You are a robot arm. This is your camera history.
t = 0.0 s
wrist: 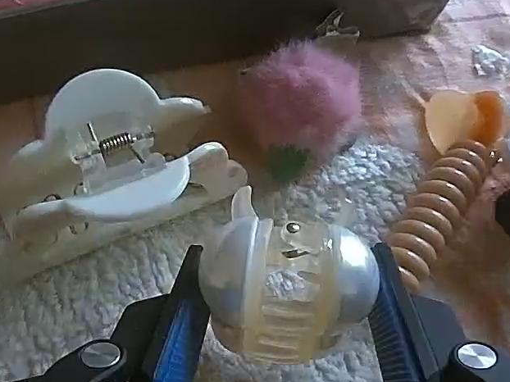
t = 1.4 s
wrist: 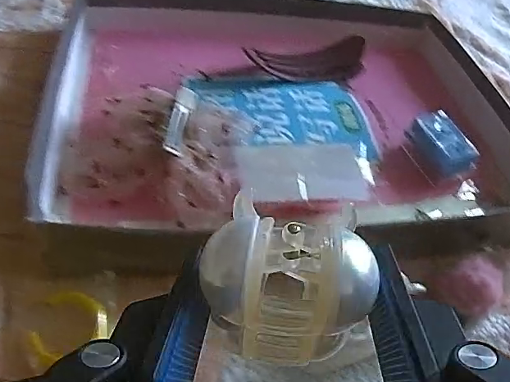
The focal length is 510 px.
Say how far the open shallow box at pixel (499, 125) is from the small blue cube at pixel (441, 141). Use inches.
2.7 in
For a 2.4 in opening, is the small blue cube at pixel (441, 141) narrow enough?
Yes
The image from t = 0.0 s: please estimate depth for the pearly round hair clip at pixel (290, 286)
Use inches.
3.8 in
